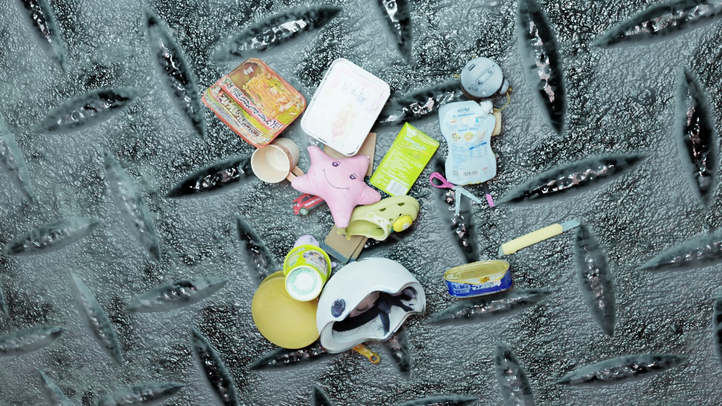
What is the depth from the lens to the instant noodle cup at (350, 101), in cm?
109.7
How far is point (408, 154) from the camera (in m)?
1.126
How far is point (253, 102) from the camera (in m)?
1.054
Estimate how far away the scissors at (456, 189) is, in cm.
115.1
